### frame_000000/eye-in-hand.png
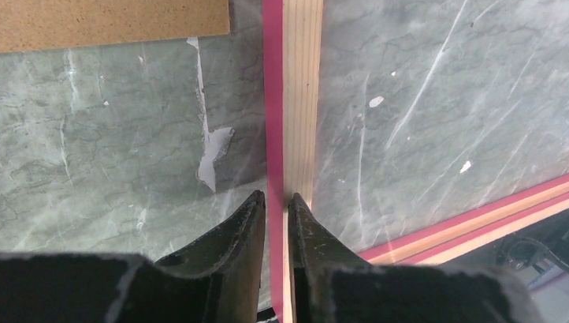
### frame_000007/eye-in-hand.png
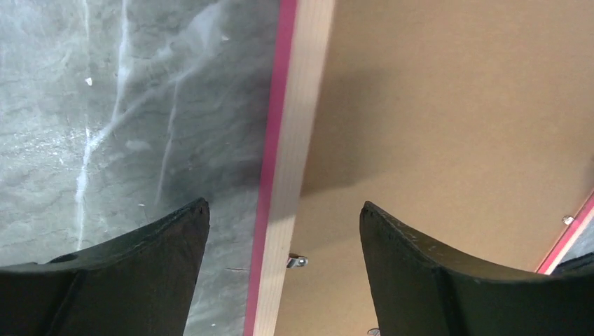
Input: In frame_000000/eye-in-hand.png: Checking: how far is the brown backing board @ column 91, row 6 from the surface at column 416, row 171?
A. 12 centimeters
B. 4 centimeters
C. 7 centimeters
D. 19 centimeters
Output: D.
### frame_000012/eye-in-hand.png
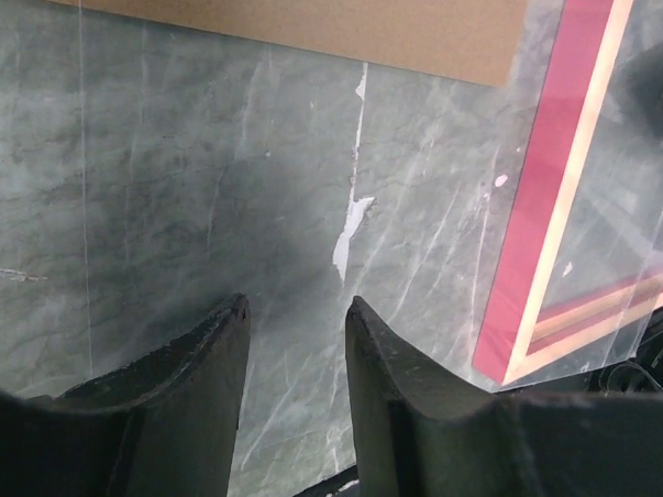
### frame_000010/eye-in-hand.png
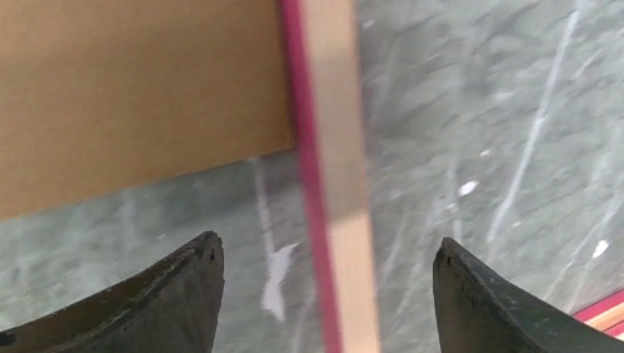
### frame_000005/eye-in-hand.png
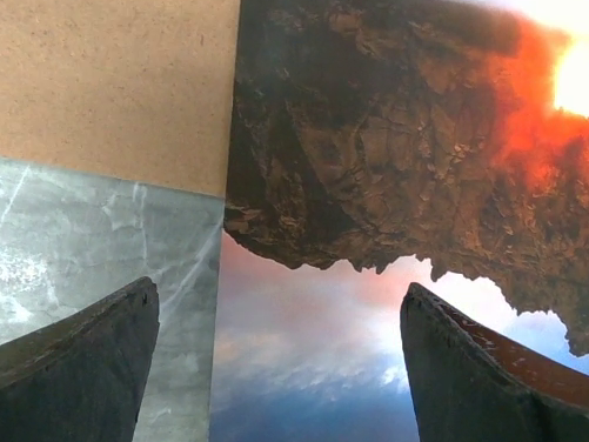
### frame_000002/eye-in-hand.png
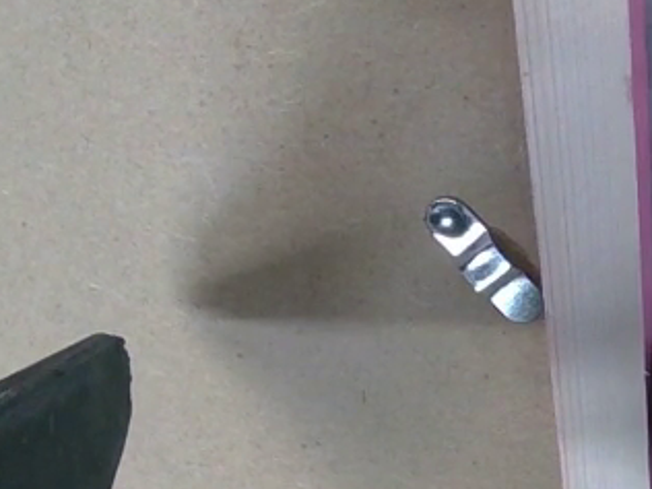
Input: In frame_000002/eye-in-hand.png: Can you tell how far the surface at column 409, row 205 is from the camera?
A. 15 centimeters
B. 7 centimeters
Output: A.
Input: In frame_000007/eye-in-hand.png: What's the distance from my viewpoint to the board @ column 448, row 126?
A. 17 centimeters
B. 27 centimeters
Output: A.
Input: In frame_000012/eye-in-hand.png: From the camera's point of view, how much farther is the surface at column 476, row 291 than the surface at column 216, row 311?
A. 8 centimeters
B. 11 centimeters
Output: B.
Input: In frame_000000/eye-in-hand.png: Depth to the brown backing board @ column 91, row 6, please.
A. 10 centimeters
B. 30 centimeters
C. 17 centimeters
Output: A.
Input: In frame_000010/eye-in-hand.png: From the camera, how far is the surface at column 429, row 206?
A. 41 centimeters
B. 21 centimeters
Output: B.
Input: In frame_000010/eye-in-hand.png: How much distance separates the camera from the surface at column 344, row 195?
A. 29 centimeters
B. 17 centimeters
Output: B.
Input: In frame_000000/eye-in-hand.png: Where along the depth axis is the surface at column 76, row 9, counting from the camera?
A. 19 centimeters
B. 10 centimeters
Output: B.
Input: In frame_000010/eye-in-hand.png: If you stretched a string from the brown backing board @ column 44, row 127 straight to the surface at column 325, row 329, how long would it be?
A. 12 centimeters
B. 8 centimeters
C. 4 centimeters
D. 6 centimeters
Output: A.
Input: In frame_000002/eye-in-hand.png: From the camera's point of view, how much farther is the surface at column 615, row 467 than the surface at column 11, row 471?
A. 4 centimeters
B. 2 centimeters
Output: A.
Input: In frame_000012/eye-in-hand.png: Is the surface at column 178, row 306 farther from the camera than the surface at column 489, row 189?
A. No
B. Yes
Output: A.
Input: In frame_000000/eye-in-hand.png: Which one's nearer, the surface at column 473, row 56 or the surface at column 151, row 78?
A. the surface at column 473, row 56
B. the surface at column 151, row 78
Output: B.
